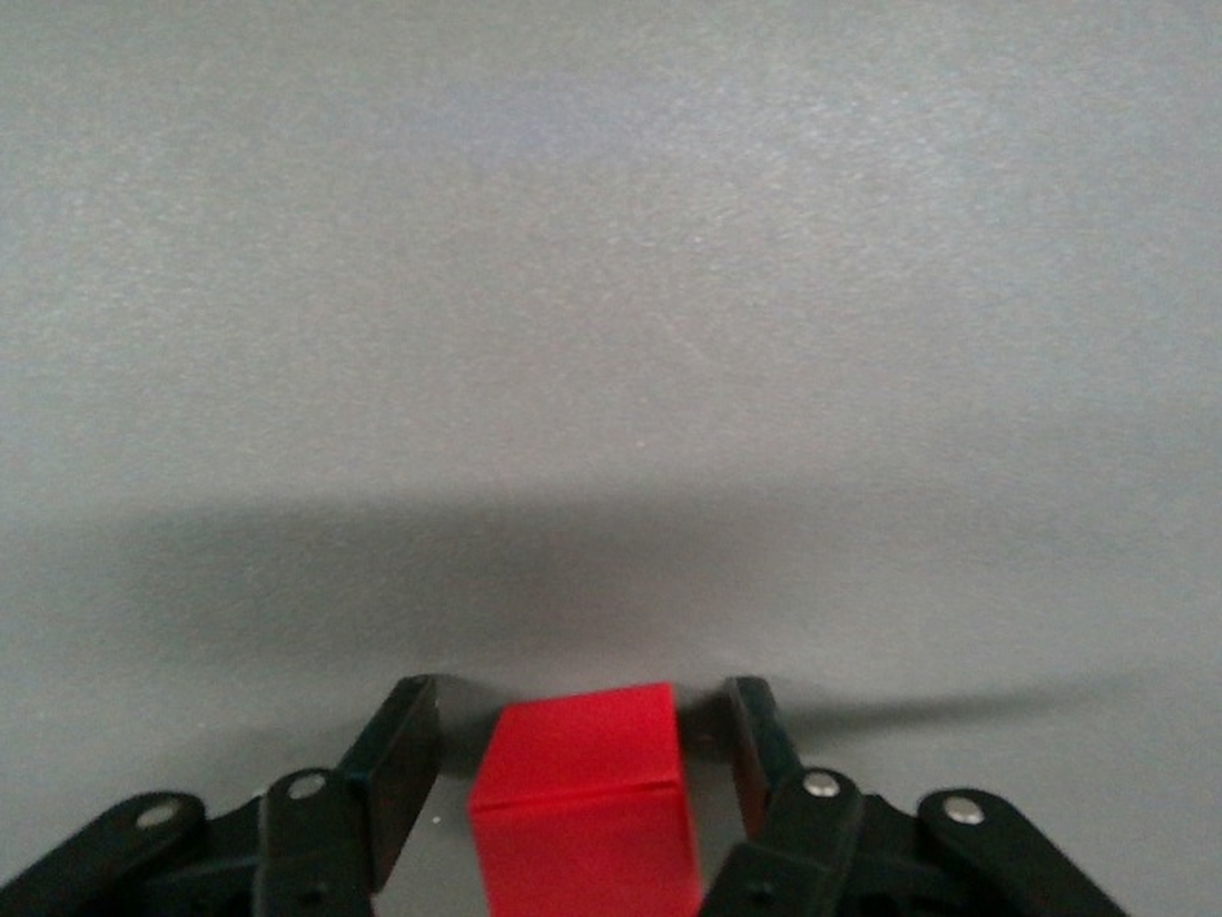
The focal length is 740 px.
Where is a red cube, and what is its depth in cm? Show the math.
Position in the image: (577, 791)
Edge pixels: (471, 828), (689, 797)
Span in pixels = sqrt((689 - 471)**2 + (828 - 797)**2) = 220 px
Physical span ~ 3.4 cm
Distance from the camera = focal length * physical span / span in pixels = 740 * 3.4 / 220 = 11.4 cm
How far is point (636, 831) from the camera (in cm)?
11.4
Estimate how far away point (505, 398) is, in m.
0.141
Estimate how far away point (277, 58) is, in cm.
13.5
